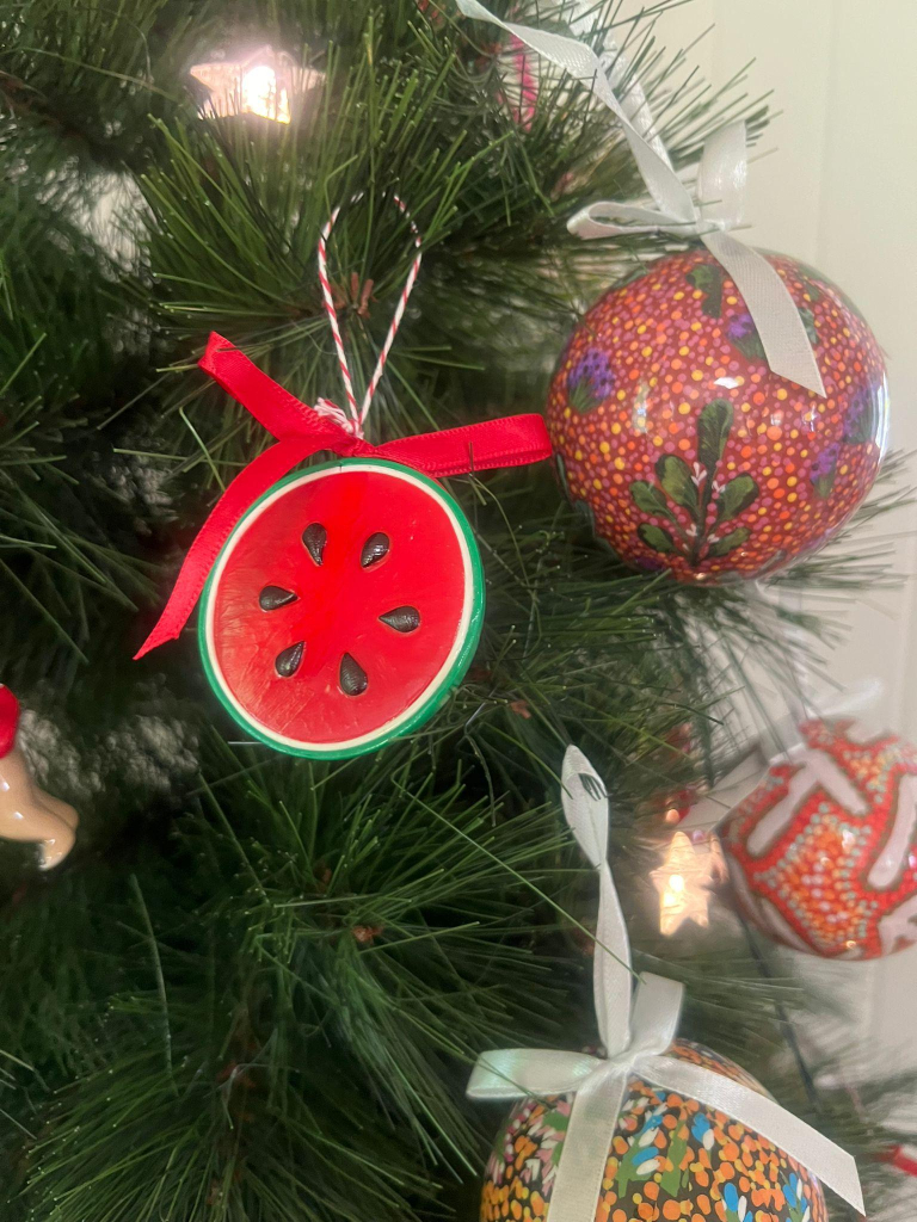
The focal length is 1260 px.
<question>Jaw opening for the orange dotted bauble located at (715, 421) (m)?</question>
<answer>0.07 m.</answer>
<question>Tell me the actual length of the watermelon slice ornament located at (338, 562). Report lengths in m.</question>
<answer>0.12 m.</answer>
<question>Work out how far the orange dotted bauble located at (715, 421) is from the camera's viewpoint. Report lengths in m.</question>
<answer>0.26 m.</answer>
